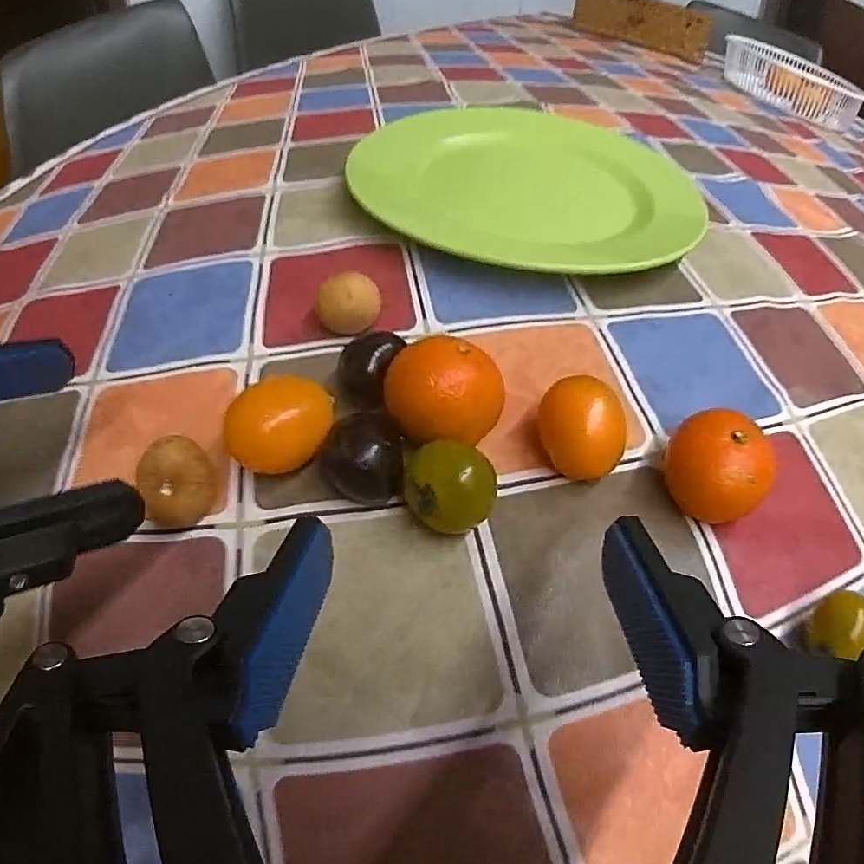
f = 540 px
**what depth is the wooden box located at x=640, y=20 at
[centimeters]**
The camera is 76.2 cm from the wooden box located at x=640, y=20.

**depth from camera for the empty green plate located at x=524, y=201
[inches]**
Looks like 12.0 in.

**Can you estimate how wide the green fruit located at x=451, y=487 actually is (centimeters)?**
About 2.8 cm across.

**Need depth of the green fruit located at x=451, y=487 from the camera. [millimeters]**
I'd estimate 151 mm.

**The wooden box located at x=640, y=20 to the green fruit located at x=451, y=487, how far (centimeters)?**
Around 96.3 cm, point to point.

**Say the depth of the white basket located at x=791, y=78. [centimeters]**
Maybe 58.3 cm.

